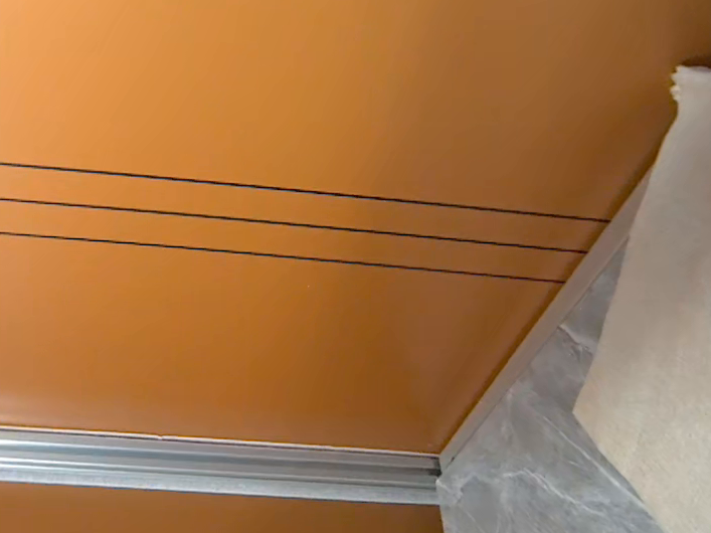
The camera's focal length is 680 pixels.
Operator: What's the distance to the point at x=95, y=384 from the camera position in mm? Answer in JSON.
Robot: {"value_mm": 672}
Operator: How far from the camera would you say the point at x=231, y=42 is in mm? Answer in JSON.
Robot: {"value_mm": 400}
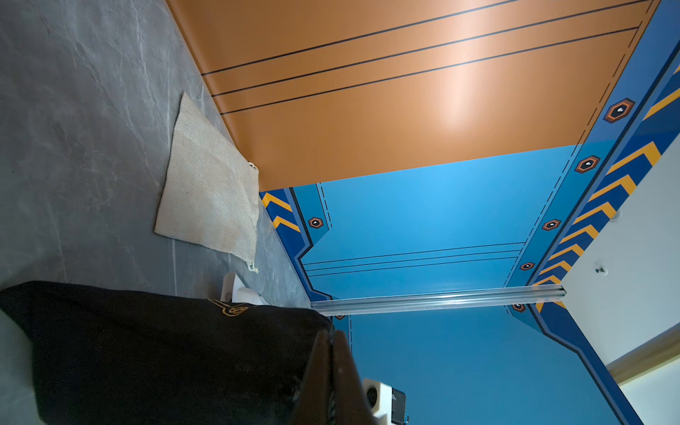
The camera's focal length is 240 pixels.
Operator: What's the distance to the point at x=513, y=160 from the camera position in mm? Answer in JSON.
Robot: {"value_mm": 559}
Operator: How far from the camera would you say the point at x=251, y=133 is in mm? Answer in JSON.
Robot: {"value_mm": 534}
